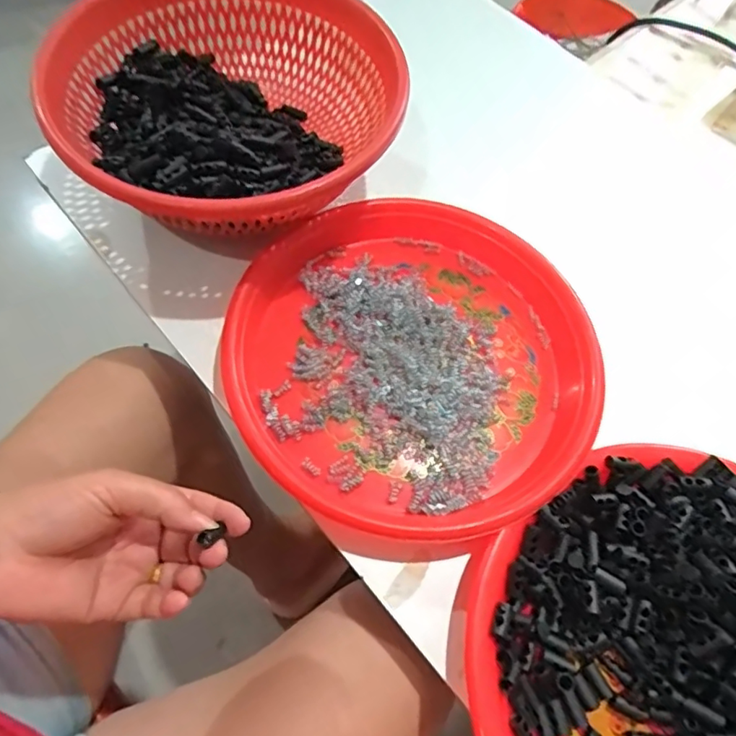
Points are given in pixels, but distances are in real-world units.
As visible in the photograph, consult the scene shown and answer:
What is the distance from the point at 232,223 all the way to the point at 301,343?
9.6 cm

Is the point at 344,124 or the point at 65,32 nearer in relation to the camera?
the point at 65,32

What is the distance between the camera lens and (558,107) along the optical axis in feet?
1.94

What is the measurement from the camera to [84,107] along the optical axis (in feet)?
1.28

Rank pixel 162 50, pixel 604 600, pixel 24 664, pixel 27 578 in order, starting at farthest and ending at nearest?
pixel 162 50 → pixel 24 664 → pixel 604 600 → pixel 27 578

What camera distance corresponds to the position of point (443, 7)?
55.3 centimetres

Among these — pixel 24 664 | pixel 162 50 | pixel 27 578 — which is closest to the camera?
pixel 27 578

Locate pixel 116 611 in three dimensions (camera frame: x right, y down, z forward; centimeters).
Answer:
(-13.3, 12.9, 28.2)

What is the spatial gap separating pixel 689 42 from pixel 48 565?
814 mm

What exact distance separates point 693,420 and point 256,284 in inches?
20.37

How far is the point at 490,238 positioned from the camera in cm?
43.1

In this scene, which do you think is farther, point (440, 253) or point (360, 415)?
point (440, 253)

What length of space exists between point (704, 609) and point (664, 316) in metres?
0.39

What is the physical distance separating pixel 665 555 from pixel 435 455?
0.14 meters

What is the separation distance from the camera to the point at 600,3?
106.8cm

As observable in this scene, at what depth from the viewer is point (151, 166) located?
1.143 ft

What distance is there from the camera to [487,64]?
1.865 ft

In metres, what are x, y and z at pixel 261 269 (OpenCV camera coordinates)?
(-0.078, -0.072, 0.392)

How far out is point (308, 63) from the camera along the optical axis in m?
0.46

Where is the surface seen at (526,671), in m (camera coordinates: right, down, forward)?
(0.088, 0.169, 0.311)

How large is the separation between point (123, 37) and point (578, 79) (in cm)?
45.8

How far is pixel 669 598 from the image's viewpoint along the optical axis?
12.44 inches

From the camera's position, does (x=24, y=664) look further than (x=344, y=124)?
No
